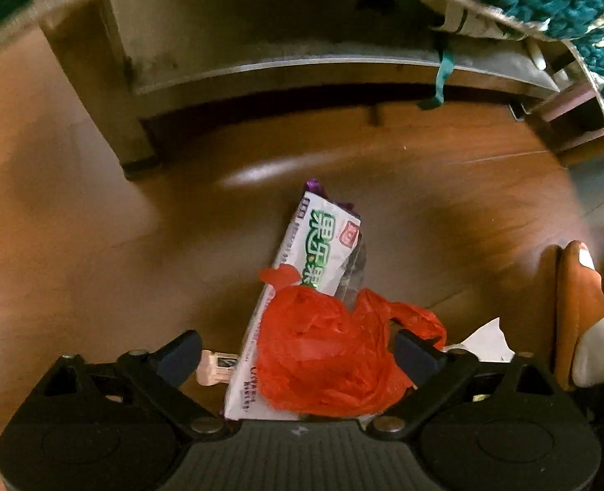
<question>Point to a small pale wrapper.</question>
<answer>215,366</answer>
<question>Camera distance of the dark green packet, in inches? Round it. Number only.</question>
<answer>not in view</answer>
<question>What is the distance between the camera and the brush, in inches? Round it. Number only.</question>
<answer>not visible</answer>
